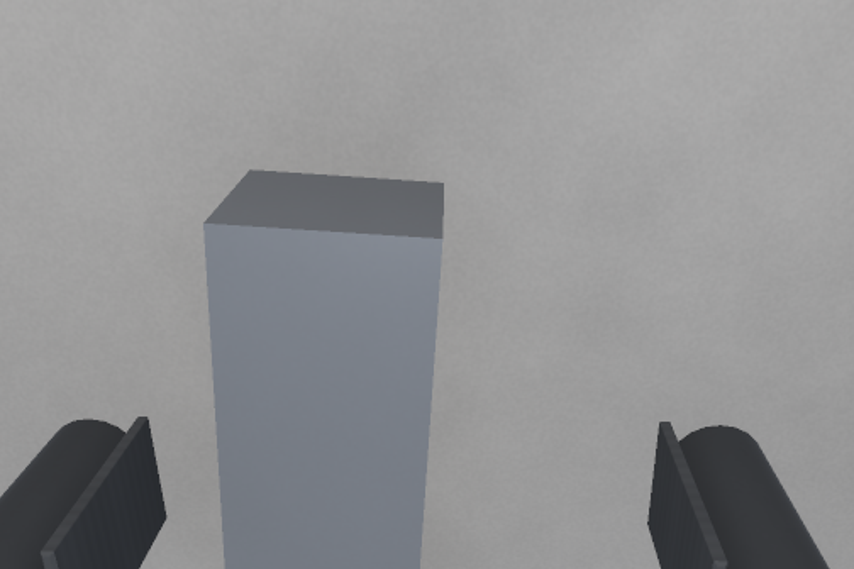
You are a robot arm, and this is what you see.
Relative to the gripper, is the block at pixel [322, 425] on the left? (yes/no)
Answer: yes
Approach-axis distance from fingertips to the bin at pixel [605, 237], please. Answer in inches. Number only.
Answer: 0.8
Which vertical adjustment, up or down in the camera picture, aims the jaws straight at the bin at pixel [605, 237]?
Answer: up
Approach-axis distance from fingertips to point [724, 33], please. Answer in inches. Number only.
Answer: 0.8
